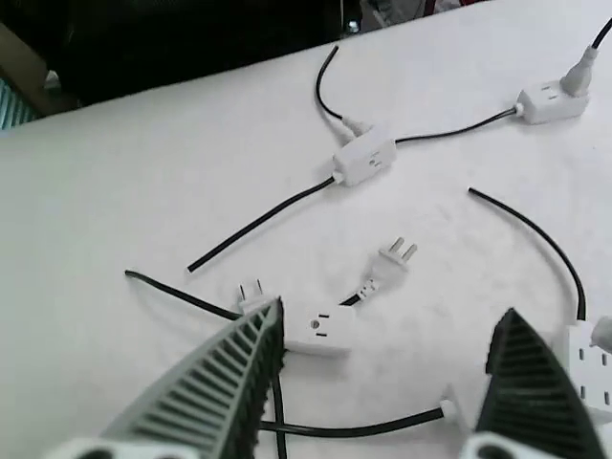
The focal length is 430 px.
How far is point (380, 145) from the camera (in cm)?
30.7
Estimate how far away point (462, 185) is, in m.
0.305
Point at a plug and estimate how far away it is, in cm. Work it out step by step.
Location: (370, 153)
Edges: (334, 174), (393, 139)
Size in pixels = √((393 − 334)² + (174 − 139)²) = 69 px
Actual size ≈ 4.9 cm
Depth = focal length × actual size ÷ size in pixels = 430 × 4.9 ÷ 69 = 30.5 cm
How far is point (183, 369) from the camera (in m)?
0.097
